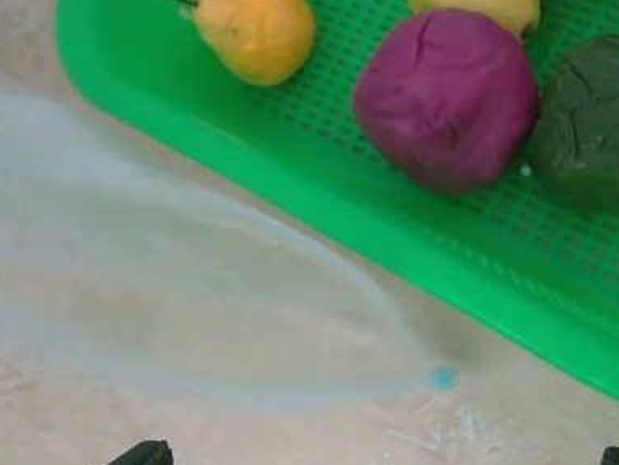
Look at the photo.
What's the range from the camera to point <194, 187>, in millimeters? Return JSON.
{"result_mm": 378}

I'd like the distance from the camera to point <109, 278>. In millimeters, please. Return JSON.
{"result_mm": 386}

How far from the camera would you say point <493, 352> is, in millimeters? Return JSON.
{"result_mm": 285}

Estimate how far from the lens point <551, 169> is. In millimeters, please. Return JSON.
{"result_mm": 243}

